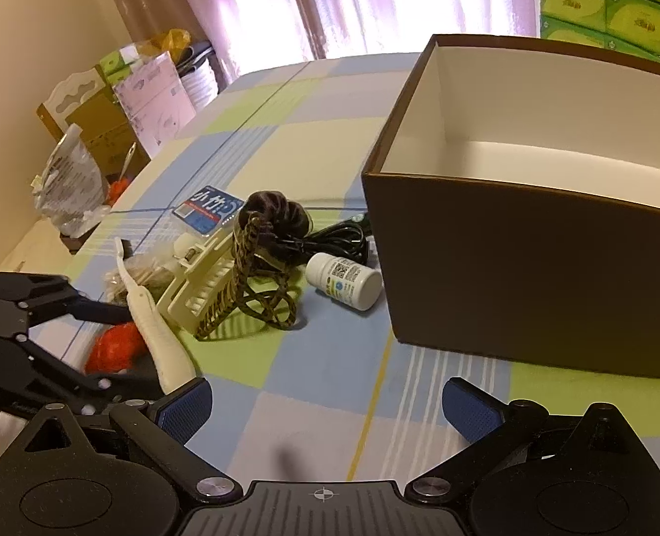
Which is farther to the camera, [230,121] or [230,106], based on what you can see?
[230,106]

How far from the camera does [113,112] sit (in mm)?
957

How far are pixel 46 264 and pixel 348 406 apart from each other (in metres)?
1.269

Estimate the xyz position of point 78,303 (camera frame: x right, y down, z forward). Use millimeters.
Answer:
(-198, 25, 240)

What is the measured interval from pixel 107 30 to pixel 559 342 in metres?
2.261

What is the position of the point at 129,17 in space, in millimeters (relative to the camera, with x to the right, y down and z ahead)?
(-994, -1293, 1338)

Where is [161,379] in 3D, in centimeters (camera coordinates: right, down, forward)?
(-11.0, 7.1, 21.3)

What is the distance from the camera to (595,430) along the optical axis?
0.066 meters

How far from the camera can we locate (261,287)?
27.6cm

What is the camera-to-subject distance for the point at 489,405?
0.094m

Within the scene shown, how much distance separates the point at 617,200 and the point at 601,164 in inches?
10.34

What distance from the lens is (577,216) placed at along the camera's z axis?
107mm

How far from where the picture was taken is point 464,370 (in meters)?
0.195

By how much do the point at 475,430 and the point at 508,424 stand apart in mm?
29

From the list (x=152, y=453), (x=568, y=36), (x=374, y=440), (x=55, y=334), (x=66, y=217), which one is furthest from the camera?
(x=66, y=217)

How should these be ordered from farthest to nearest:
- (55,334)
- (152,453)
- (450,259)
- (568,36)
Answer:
(568,36)
(55,334)
(450,259)
(152,453)

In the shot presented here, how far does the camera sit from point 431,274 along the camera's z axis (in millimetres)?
161

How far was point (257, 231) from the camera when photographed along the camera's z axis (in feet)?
0.845

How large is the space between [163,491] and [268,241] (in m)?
0.218

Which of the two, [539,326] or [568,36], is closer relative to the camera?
[539,326]

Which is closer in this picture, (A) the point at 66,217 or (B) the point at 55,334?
(B) the point at 55,334

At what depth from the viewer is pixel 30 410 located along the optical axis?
13.3 cm

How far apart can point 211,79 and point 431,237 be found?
1.610 m
